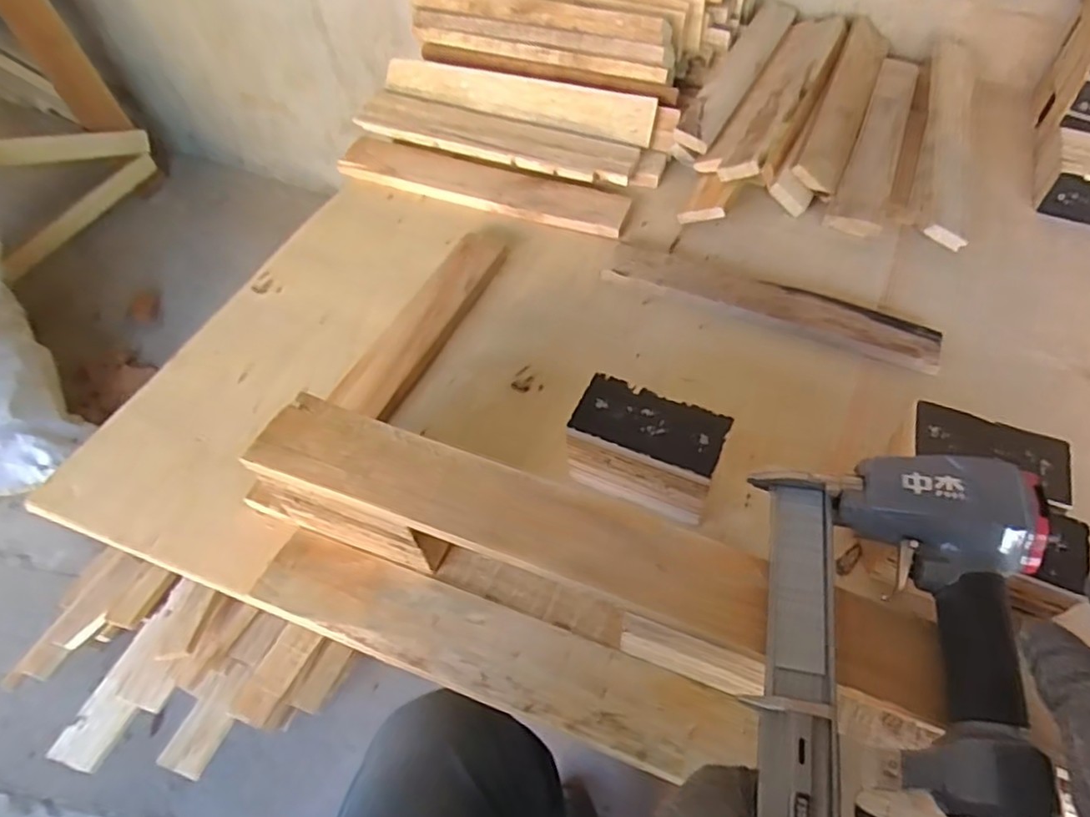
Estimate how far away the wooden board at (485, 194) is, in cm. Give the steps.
Endpoints: (344, 155), (624, 220)
Physical size: about 34.0 cm
Apparent size = sqrt((624 - 344)^2 + (220 - 155)^2) = 287 px
Focal length: about 640 px
Depth = focal length * physical size / apparent size = 640 * 34.0 / 287 = 75.8 cm
